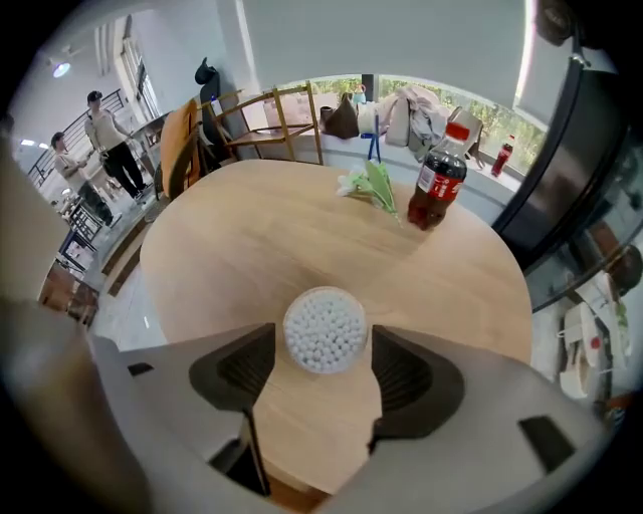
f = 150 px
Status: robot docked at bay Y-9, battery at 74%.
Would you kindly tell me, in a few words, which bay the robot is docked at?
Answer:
Bay Y-9
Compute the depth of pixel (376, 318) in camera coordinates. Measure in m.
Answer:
about 0.163 metres
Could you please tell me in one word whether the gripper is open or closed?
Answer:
Open
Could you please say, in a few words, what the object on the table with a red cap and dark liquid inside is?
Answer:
A bottle of cola
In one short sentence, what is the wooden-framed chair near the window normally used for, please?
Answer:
It is normally used for sitting on.
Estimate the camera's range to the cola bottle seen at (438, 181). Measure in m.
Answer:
about 0.151 metres
